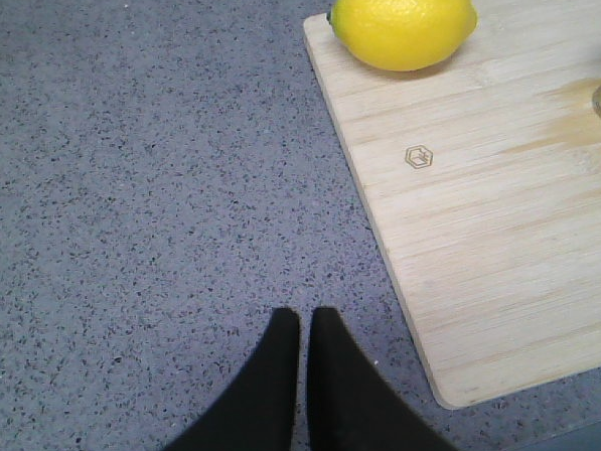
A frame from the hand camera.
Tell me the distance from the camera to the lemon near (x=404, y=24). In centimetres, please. 28.4
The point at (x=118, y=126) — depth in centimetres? 34.6
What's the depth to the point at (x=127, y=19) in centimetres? 39.1
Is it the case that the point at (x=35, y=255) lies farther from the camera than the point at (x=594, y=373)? Yep
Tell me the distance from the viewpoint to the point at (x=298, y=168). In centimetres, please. 32.4
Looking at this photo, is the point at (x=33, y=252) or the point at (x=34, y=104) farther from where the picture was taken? point at (x=34, y=104)
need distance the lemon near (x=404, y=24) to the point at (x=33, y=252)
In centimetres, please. 26.0
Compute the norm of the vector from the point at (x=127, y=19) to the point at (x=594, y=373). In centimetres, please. 39.6
